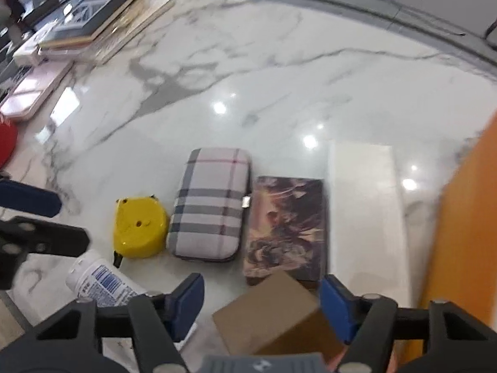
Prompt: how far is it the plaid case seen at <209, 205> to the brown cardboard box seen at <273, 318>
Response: 11.5cm.

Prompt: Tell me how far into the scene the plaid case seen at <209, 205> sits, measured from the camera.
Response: 25.1cm.

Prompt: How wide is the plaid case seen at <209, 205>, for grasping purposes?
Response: 5.9cm.

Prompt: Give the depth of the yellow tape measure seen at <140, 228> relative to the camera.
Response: 24.7cm.

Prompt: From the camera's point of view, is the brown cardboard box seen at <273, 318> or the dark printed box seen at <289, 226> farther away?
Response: The dark printed box.

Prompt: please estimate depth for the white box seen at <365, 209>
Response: 23.2cm.

